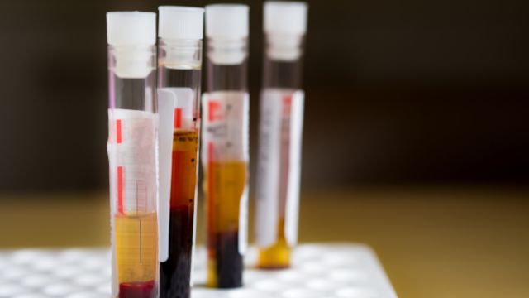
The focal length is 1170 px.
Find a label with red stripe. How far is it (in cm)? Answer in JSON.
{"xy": [226, 144], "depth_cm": 37.3}
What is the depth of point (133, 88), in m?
0.335
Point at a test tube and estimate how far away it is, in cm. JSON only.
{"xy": [226, 143], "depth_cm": 37.3}
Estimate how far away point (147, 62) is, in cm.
33.4
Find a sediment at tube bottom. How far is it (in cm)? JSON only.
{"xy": [227, 260], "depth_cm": 37.5}
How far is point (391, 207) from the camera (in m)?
0.526
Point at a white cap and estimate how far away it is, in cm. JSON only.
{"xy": [131, 28], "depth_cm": 32.8}
